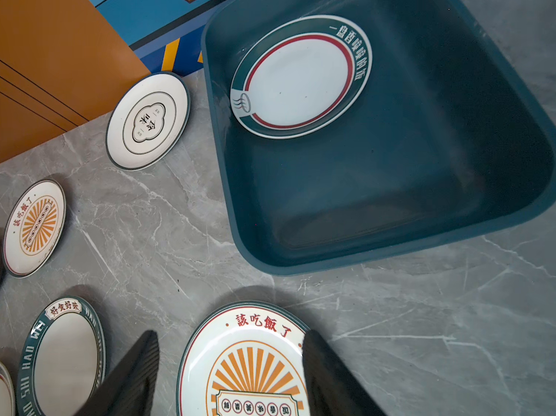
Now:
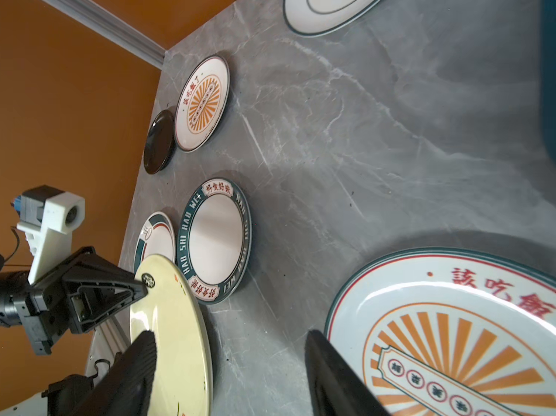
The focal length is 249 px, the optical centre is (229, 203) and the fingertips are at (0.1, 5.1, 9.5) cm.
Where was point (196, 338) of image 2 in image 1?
out of view
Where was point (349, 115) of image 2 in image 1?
[166, 224]
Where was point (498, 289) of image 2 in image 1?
[256, 320]
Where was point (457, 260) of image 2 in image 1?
[236, 310]
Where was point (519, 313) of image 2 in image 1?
[266, 331]
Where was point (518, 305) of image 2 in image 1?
[265, 326]
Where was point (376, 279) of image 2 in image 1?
[200, 342]
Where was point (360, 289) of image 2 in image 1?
[193, 354]
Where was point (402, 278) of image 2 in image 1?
[215, 333]
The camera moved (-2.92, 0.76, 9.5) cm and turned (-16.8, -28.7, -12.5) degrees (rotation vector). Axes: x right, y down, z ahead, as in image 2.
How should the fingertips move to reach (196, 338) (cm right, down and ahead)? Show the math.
In image 1: out of view, so can't triangulate
Depth ~ 18.5 cm
Right of the camera ~ -2.5 cm
Down from the camera ~ 9.4 cm
From the fingertips = (right, down, depth) - fingertips = (-2.5, 9.4, 18.5) - (0.1, 5.1, 9.5) = (-2.6, 4.3, 9.0) cm
If I closed now, would that point be between the fingertips? no
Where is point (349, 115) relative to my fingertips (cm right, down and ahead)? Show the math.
In image 1: (166, 224)
Lens distortion: small
Corrected for the turn = (166, 224) rotated by (16.8, 28.7, 12.5) degrees = (299, 149)
Parallax in x = 299 - 349 = -50 px
Pixels from centre = 299 - 229 = 70 px
Depth = (focal length * move right - pixels from centre * move ahead) / parallax = (249 * (-2.92) - 70 * 9.5) / (-50) = (-727.08 - 665) / (-50) = -1392.08 / (-50) = 27.8 cm
Right of the camera ~ 13.4 cm
Down from the camera ~ -9.2 cm
From the fingertips = (right, down, depth) - fingertips = (13.4, -9.2, 27.8) - (0.1, 5.1, 9.5) = (13.3, -14.3, 18.3) cm
If I closed now, would that point be between the fingertips? no
